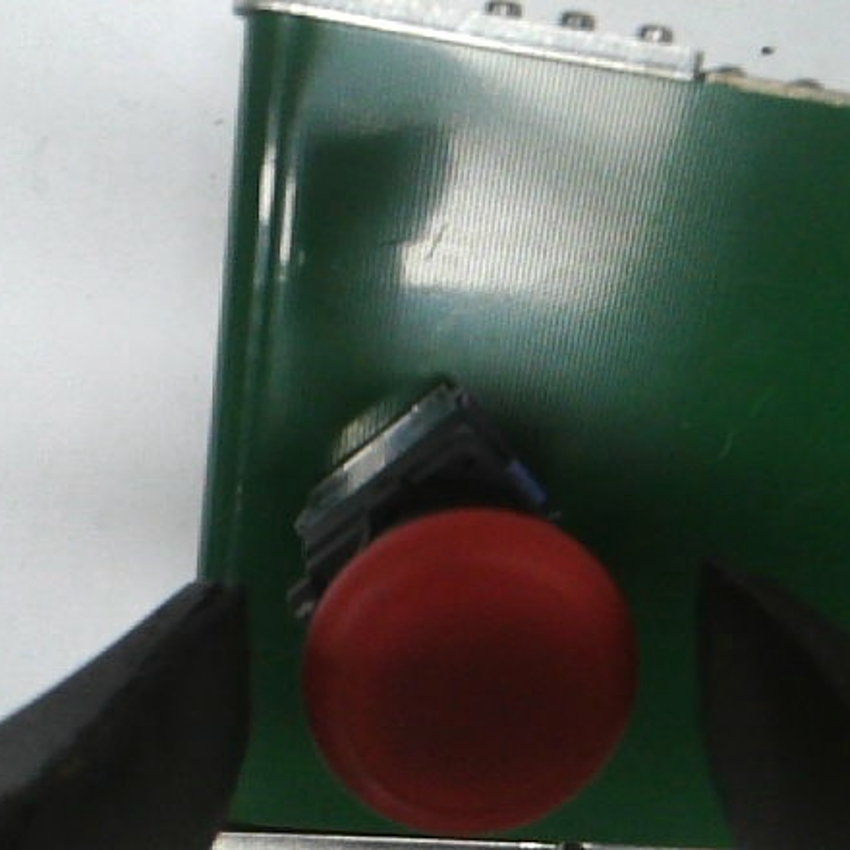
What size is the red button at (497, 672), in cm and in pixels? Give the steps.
Real size ≈ 4.3 cm
Endpoints: (306, 672), (634, 672)
Size in pixels = 634 - 306 = 328 px
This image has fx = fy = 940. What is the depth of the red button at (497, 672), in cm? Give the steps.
Distance = focal length · real size / size in pixels = 940 · 4.3 / 328 = 12.3 cm
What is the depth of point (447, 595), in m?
0.119
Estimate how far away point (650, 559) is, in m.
0.190
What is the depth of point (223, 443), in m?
0.178
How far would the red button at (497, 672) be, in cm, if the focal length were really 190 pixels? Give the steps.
Distance = focal length · real size / size in pixels = 190 · 4.3 / 328 = 2.5 cm
